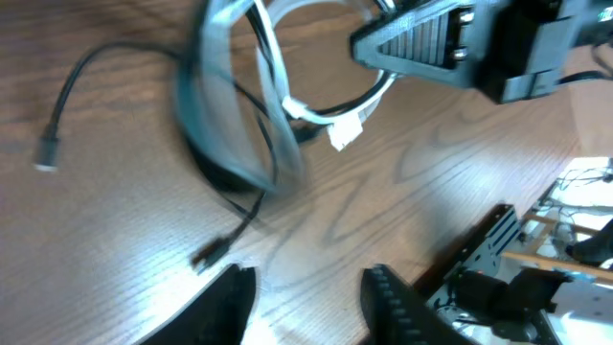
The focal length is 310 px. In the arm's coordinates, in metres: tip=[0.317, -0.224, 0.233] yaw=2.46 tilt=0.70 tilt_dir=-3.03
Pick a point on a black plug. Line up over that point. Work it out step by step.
Black plug: pixel (50, 140)
Where the gripper would land: (181, 210)
Gap right in the picture ≈ -0.103 m
Gap up in the picture ≈ 0.062 m
Picture right, in the arm's axes = (cos(yaw), sin(yaw)) = (cos(2.46), sin(2.46)) = (-0.777, 0.630)
Picture up, in the arm's axes = (-sin(yaw), cos(yaw)) = (-0.630, -0.777)
Move = gap right × picture right + gap up × picture up = -0.103 × (-0.777, 0.630) + 0.062 × (-0.630, -0.777) = (0.041, -0.113) m
Goal = tip + move = (0.317, -0.224) + (0.041, -0.113) = (0.358, -0.337) m
Length of the move = √(0.041² + (-0.113)²) = 0.120 m
Lined up before the move (within 0.02 m)? 0.120 ≥ 0.02, so no
